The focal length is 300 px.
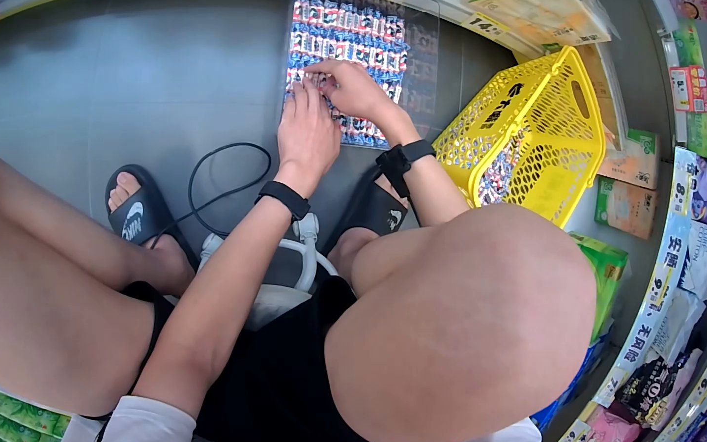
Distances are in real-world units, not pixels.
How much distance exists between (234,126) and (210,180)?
11.1cm

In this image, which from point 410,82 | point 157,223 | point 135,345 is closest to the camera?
point 135,345

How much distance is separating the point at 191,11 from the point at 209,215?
41.6 cm

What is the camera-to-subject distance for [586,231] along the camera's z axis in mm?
783

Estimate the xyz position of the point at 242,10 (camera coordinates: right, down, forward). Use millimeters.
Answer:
(-204, -408, 450)

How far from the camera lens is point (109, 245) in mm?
225

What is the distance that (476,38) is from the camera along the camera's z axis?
61.7cm

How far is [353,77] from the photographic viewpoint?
0.385 metres

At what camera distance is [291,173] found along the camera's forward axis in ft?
1.225

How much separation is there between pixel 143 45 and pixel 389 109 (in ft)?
1.576

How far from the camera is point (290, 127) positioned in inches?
15.74

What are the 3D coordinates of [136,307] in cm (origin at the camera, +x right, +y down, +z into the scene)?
(-20.2, 8.3, 22.2)

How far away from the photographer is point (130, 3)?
35.2cm

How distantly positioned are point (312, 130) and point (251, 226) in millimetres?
167

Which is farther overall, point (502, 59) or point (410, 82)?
point (502, 59)

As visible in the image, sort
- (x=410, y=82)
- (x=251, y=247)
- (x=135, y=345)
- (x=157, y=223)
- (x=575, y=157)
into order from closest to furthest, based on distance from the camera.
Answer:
(x=135, y=345), (x=251, y=247), (x=157, y=223), (x=410, y=82), (x=575, y=157)

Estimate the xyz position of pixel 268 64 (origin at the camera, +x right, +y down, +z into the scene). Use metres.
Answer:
(-0.155, -0.297, 0.500)

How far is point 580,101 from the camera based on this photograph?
53.5cm

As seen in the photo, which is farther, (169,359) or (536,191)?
(536,191)

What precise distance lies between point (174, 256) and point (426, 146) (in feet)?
1.355

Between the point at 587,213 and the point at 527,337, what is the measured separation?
3.303 ft

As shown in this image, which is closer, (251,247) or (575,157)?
(251,247)

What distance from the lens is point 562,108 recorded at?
584 mm
